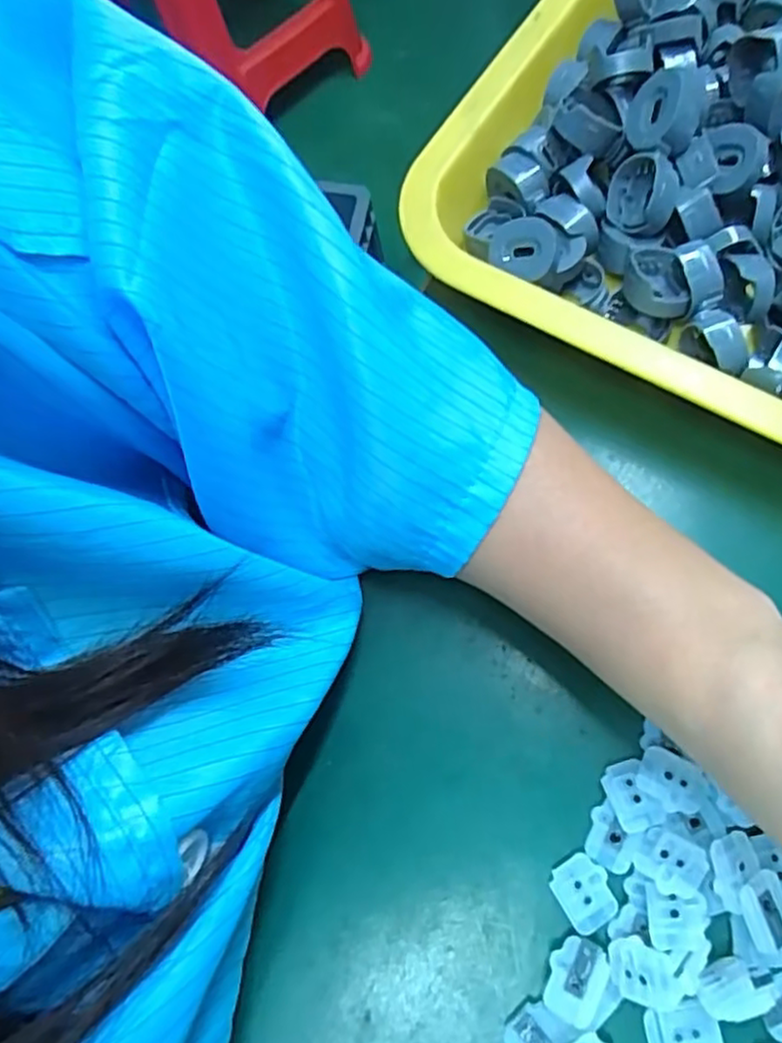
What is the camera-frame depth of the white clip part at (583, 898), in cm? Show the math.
Opposite edges: (566, 860), (605, 925)
Physical span parallel to the image plane ≈ 2.4 cm
Span in the image = √((605 − 566)² + (925 − 860)²) = 76 px
Focal length ≈ 670 px
Distance = focal length × physical span ÷ span in the image = 670 × 2.4 ÷ 76 = 21.2 cm
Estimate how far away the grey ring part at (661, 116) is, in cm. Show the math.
Opposite edges: (673, 67), (673, 155)
Physical span parallel to the image plane ≈ 3.4 cm
Span in the image = 155 − 67 = 88 px
Distance = focal length × physical span ÷ span in the image = 670 × 3.4 ÷ 88 = 25.9 cm
